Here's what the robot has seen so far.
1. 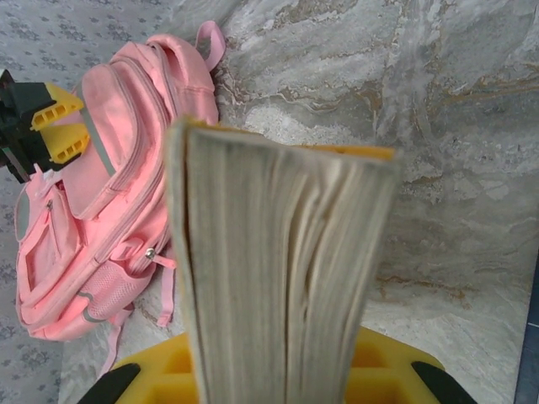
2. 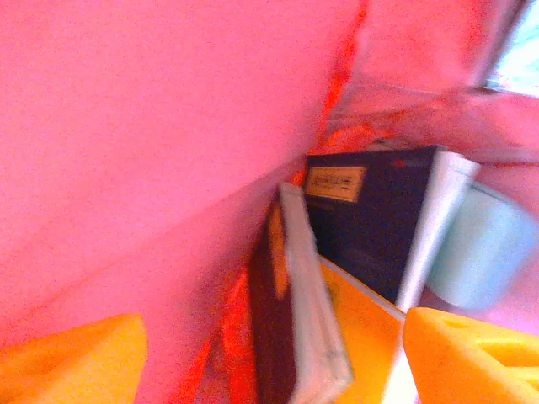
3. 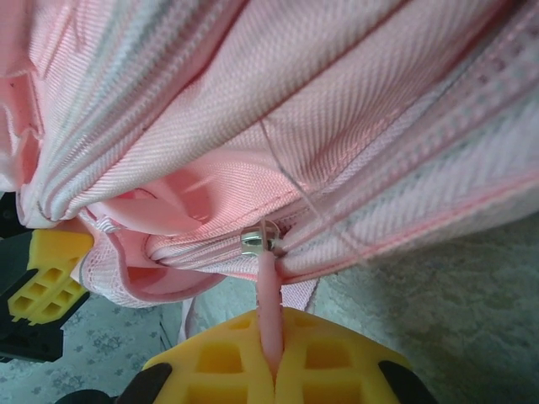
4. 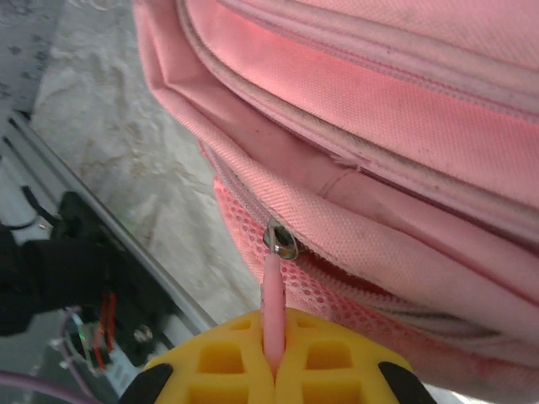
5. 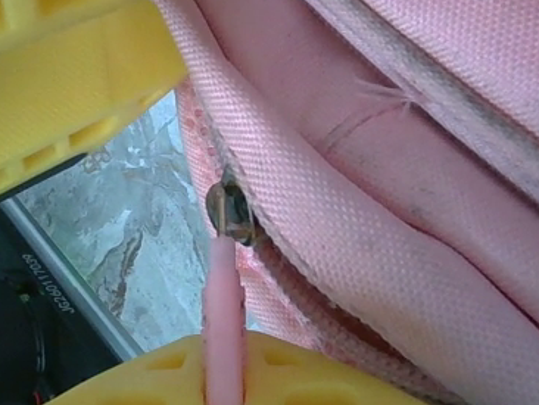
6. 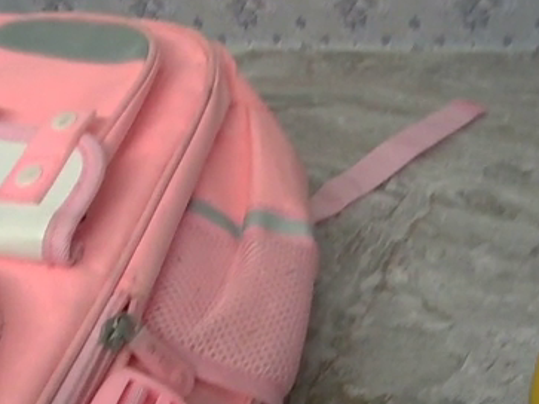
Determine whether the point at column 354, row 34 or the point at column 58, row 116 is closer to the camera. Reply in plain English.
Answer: The point at column 58, row 116 sits closer.
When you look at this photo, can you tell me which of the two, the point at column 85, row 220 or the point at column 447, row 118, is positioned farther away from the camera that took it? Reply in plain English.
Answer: I think the point at column 447, row 118.
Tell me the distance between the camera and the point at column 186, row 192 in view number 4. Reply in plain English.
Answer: Its depth is about 0.264 m.
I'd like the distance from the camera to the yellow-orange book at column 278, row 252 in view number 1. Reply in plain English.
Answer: I'd estimate 0.052 m.
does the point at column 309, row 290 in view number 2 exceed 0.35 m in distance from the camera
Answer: Nope
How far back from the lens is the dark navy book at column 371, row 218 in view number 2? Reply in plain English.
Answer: The depth is 0.232 m.
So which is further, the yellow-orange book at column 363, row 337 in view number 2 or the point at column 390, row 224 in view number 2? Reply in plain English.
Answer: The point at column 390, row 224 in view number 2 sits farther back.
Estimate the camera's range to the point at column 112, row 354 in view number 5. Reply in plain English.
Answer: It's 0.260 m away.
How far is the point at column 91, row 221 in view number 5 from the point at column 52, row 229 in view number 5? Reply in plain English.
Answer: Looks like 0.033 m.
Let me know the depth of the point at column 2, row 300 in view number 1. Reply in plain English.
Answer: The depth is 0.660 m.
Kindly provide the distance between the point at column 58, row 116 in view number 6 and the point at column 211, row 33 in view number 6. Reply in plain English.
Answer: Somewhere around 0.386 m.
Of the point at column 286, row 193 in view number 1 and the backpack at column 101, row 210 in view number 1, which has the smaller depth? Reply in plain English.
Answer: Pretty sure it's the point at column 286, row 193 in view number 1.
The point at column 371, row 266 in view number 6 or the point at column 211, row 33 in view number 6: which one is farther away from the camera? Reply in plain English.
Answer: It would be the point at column 211, row 33 in view number 6.
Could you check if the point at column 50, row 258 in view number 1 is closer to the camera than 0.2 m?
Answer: Nope
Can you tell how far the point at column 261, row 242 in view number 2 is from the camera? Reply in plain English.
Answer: Maybe 0.331 m.
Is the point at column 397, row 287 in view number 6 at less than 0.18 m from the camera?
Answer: Nope
